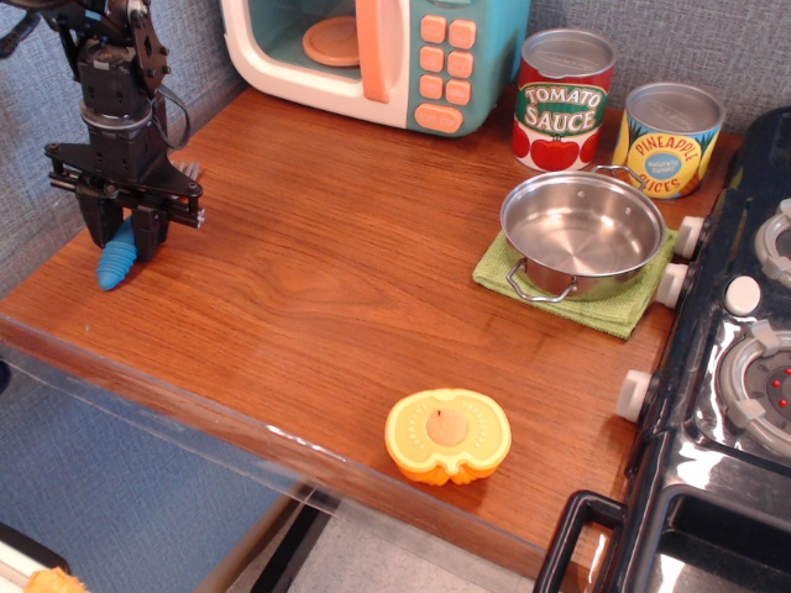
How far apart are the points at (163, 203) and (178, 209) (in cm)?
1.1
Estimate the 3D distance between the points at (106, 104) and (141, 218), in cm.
7.7
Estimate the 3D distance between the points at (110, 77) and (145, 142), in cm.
5.3
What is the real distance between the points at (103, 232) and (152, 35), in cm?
14.3
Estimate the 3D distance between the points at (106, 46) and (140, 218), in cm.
10.6
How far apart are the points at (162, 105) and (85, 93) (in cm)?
5.4
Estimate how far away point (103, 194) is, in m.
0.483
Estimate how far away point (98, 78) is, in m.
0.416
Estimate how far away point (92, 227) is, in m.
0.494
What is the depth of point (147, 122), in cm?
45.5
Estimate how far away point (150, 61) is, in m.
0.421
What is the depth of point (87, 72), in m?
0.414
